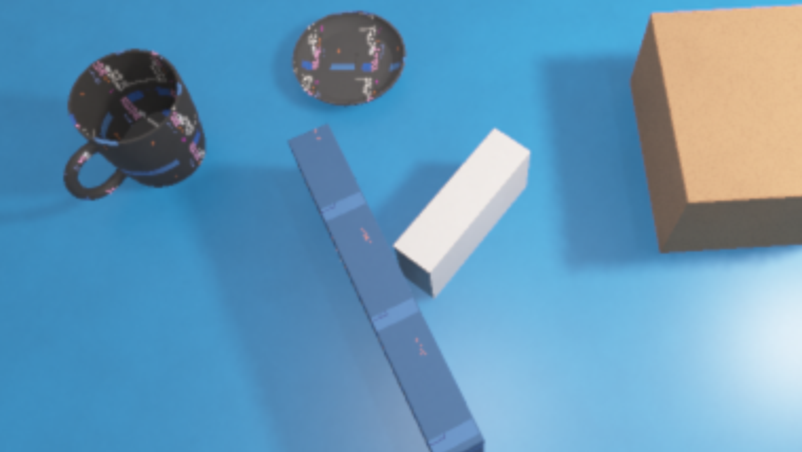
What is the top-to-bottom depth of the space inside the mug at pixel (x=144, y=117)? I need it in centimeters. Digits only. 8
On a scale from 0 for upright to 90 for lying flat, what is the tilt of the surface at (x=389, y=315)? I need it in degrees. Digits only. 90
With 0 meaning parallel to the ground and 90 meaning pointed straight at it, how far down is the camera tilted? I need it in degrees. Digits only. 67
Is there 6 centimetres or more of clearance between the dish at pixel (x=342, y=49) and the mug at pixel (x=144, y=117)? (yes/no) Yes.
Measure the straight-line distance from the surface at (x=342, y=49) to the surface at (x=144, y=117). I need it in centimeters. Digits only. 17
